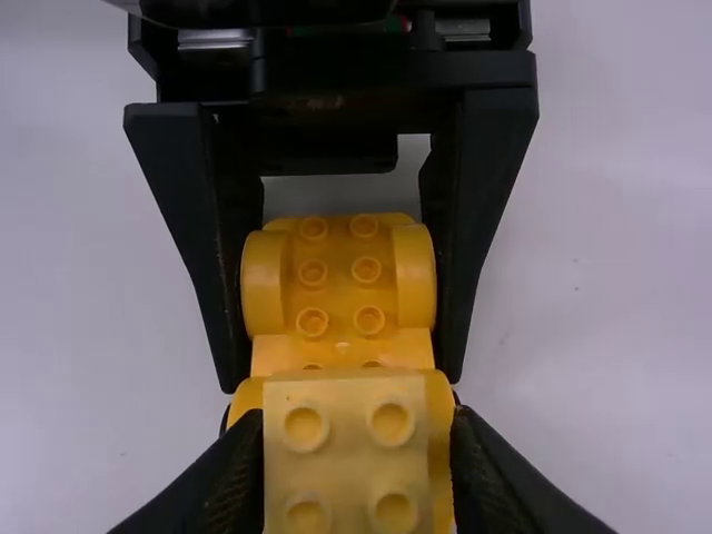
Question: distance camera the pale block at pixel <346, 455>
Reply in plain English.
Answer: Looks like 83mm.

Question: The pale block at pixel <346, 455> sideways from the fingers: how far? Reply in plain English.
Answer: Maybe 3mm to the left.

